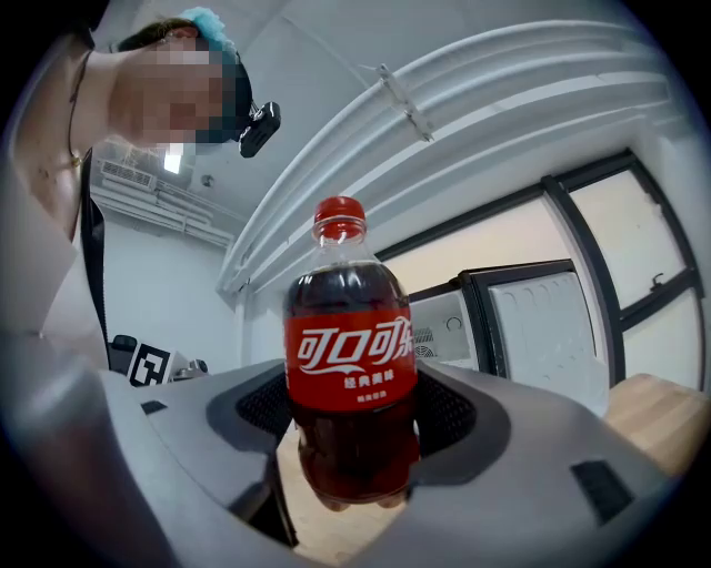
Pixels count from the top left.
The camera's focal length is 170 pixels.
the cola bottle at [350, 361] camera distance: 6.9 centimeters.
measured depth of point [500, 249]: 78.6 centimeters.
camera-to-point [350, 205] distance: 10.3 centimeters.
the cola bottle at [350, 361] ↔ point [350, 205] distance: 9.0 centimeters.
